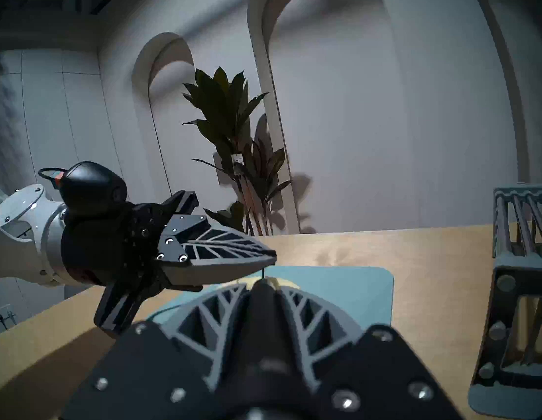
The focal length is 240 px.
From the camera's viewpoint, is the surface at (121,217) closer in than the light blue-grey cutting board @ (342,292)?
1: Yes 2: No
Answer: 1: Yes
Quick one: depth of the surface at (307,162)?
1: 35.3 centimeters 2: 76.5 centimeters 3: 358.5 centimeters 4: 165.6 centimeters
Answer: 4: 165.6 centimeters
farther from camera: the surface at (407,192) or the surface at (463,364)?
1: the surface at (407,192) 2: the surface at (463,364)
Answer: 1: the surface at (407,192)
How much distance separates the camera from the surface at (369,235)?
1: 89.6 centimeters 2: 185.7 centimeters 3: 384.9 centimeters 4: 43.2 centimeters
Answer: 4: 43.2 centimeters
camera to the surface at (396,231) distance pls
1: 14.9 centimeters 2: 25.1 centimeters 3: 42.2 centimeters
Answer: 3: 42.2 centimeters
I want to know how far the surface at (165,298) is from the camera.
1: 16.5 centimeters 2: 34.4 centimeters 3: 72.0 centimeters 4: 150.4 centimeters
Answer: 2: 34.4 centimeters
